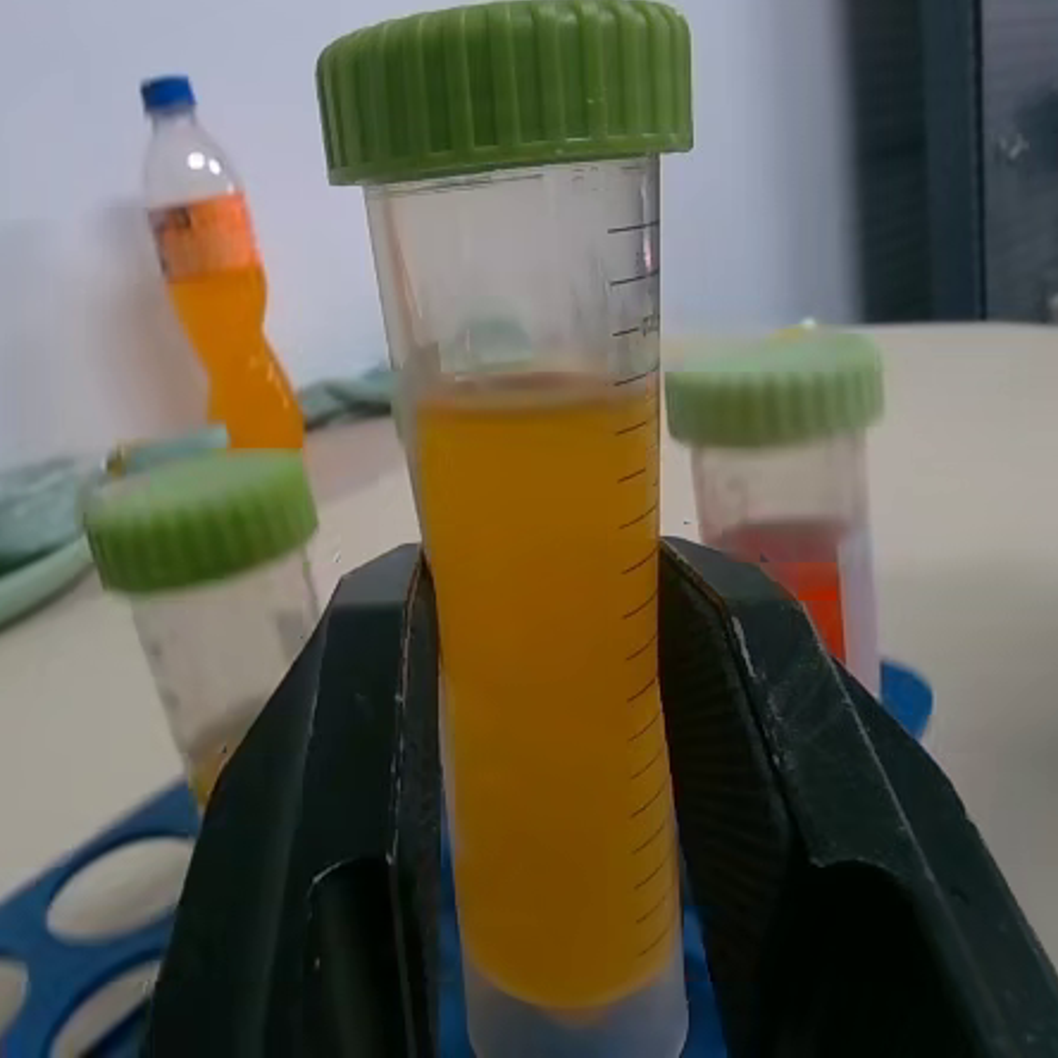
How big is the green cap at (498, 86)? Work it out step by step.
Physical size ≈ 3.1 cm
Endpoints: (321, 105), (689, 66)
Apparent size = sqrt((689 - 321)^2 + (105 - 66)^2) = 370 px
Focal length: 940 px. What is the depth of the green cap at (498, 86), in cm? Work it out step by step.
Distance = focal length * physical size / apparent size = 940 * 3.1 / 370 = 7.9 cm
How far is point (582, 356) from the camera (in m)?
0.084
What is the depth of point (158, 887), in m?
0.179
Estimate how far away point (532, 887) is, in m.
0.101
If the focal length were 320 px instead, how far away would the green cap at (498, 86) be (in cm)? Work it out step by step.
Distance = focal length * physical size / apparent size = 320 * 3.1 / 370 = 2.7 cm
